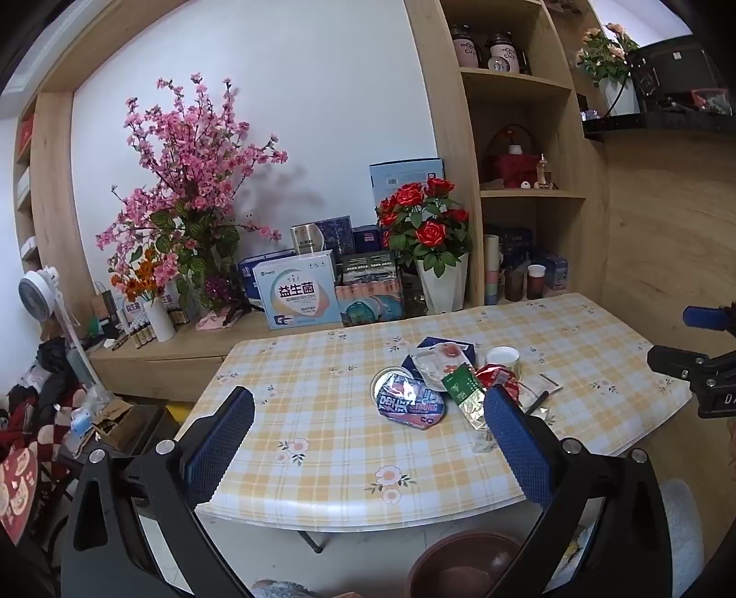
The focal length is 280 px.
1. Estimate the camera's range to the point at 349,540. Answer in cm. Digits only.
63.4
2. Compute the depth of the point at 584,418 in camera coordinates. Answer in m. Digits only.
0.368
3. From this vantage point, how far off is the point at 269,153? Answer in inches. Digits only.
33.5
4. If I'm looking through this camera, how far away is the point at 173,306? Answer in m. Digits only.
1.147
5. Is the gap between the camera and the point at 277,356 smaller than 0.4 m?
No
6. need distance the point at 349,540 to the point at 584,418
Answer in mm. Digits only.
722
